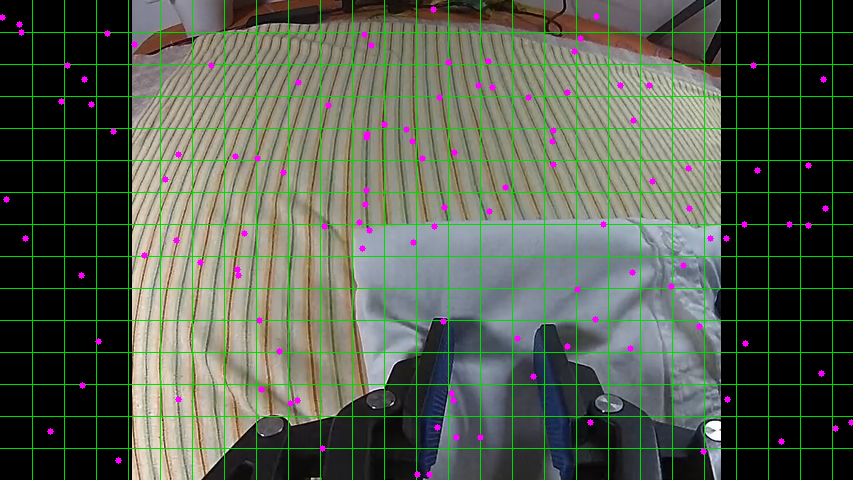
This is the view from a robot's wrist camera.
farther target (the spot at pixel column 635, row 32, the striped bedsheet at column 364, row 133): spot at pixel column 635, row 32
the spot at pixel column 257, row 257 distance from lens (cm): 14.6
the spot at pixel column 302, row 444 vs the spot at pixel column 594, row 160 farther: spot at pixel column 594, row 160
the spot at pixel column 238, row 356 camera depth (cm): 12.1
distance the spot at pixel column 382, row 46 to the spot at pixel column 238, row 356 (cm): 22.8
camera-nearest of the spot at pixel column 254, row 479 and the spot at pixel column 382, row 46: spot at pixel column 254, row 479
